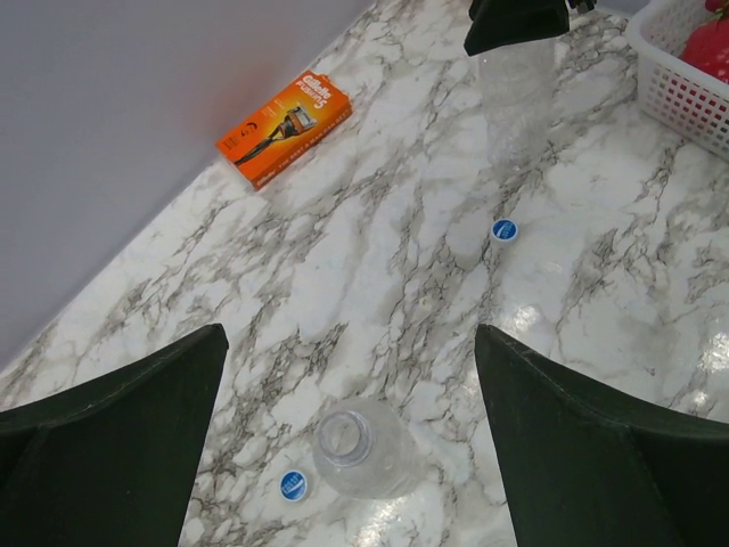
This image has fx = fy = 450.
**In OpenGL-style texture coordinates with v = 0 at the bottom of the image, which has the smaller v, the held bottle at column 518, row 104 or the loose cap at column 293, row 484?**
The loose cap.

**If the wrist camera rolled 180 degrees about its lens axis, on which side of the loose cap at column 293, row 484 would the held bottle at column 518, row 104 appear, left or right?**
Left.

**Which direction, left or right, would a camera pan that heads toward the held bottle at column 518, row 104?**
Right.

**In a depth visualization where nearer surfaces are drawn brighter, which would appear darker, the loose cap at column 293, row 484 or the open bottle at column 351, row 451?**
The loose cap.

